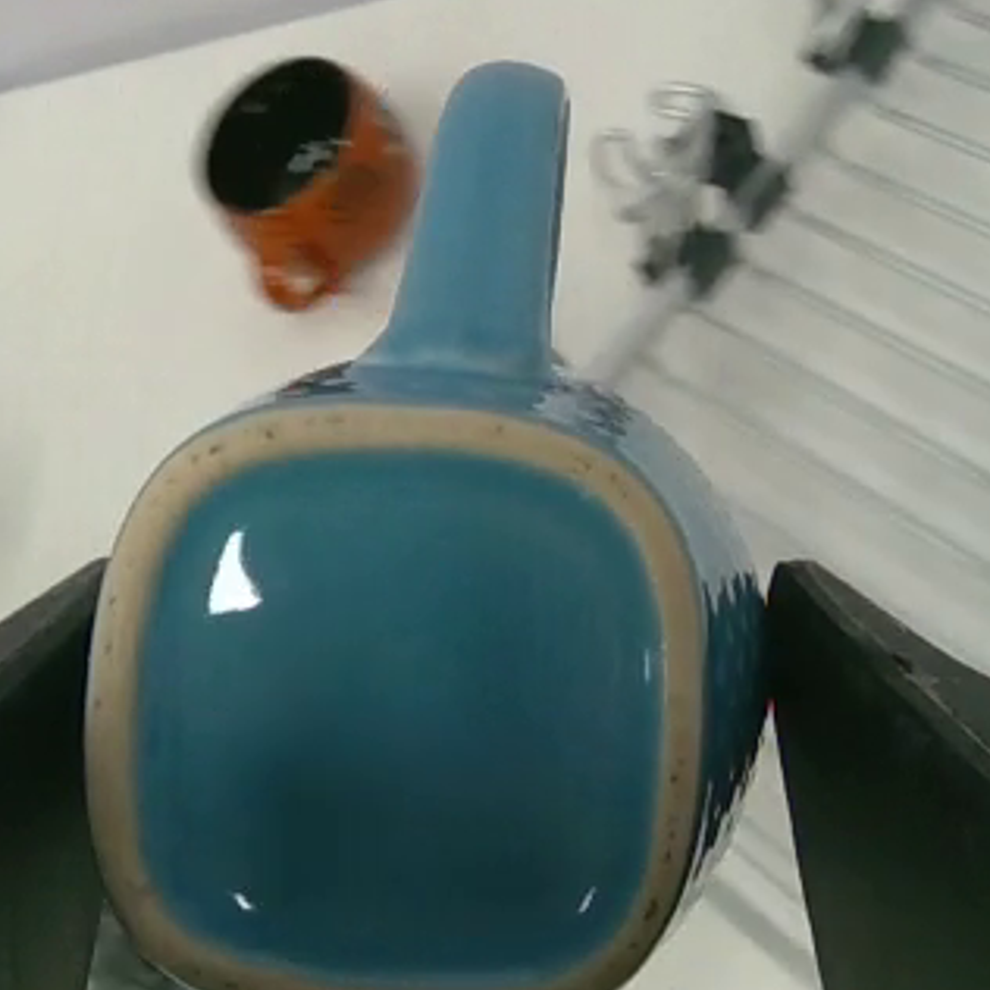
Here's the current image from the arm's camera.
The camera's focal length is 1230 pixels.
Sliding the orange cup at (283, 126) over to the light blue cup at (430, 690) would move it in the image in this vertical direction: down.
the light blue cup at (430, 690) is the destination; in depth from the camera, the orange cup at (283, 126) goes closer
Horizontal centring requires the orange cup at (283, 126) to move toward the right.
